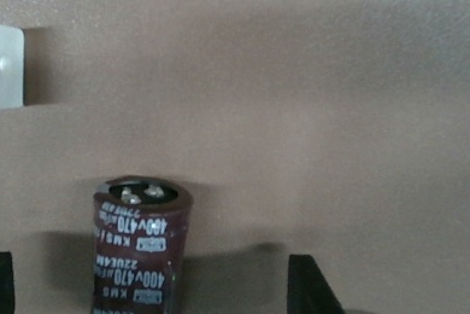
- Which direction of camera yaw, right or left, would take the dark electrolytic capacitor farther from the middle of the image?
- right
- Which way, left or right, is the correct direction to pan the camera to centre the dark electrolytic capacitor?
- left
